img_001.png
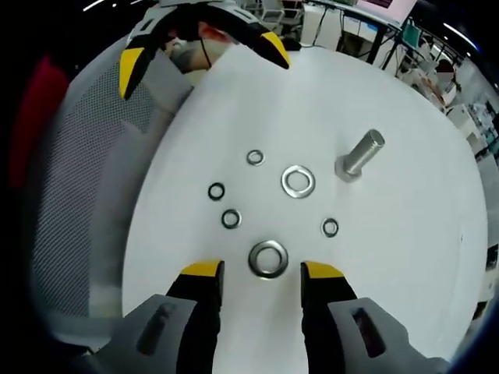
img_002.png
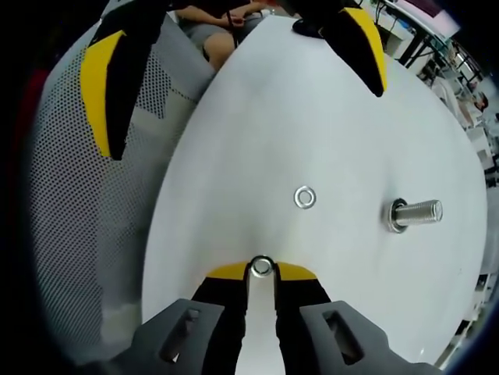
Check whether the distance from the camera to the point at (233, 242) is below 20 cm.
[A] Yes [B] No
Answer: [A]
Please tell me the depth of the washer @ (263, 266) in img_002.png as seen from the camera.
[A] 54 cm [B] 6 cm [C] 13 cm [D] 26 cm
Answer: [C]
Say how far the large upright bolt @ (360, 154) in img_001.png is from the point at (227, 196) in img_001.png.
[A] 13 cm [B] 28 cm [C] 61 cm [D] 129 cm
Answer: [A]
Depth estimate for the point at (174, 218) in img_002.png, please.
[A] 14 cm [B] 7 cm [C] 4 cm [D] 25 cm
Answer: [A]
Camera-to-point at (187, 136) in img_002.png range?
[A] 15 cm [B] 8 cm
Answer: [A]
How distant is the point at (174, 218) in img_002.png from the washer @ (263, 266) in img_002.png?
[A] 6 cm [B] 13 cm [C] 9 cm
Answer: [C]
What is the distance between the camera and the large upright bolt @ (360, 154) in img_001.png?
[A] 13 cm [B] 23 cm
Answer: [A]
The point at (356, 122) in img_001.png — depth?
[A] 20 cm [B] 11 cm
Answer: [A]
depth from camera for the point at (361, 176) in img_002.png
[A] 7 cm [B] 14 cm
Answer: [B]
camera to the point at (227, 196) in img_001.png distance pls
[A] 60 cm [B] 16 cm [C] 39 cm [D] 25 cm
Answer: [B]
